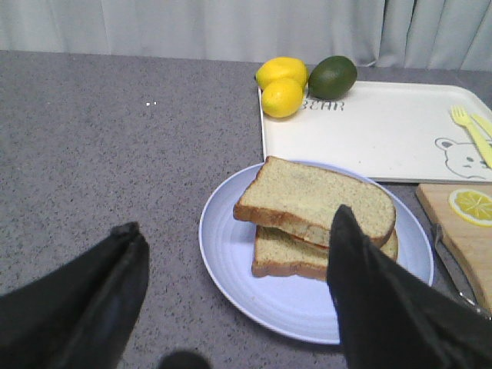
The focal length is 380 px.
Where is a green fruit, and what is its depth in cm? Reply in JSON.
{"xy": [334, 76], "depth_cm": 60.3}
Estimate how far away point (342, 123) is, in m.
0.59
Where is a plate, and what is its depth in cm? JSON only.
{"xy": [293, 305], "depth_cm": 34.5}
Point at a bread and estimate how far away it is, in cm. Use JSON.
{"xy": [294, 197], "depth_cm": 36.9}
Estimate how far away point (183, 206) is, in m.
0.43
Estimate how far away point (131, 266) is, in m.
0.10
